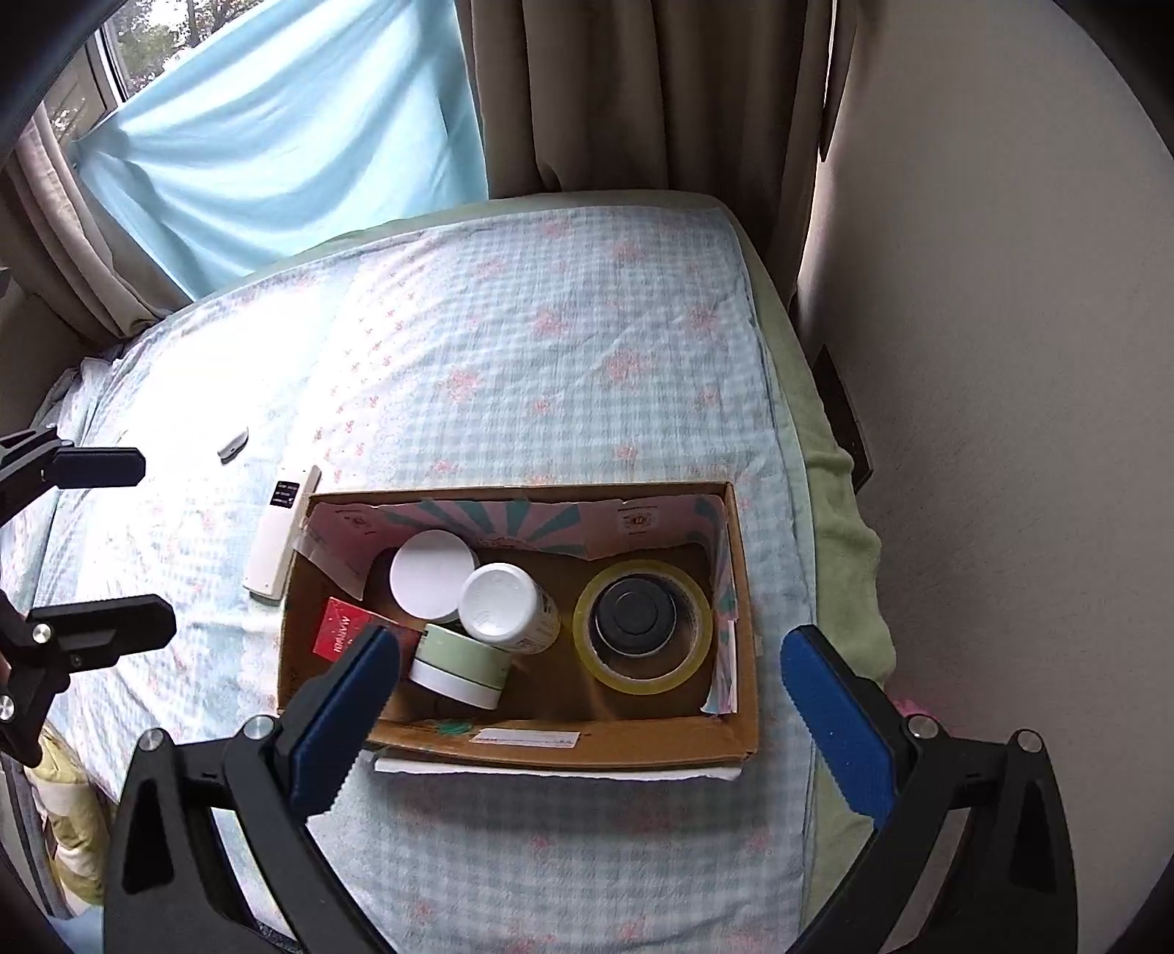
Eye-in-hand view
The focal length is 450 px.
Estimate the width of the yellow tape roll: is it below 200 mm?
Yes

Is it left or right that the red packet needs to move in order to be horizontally centred in the image?
Right

To put the red packet where the yellow tape roll is, should it go right or left in the photo?
Right

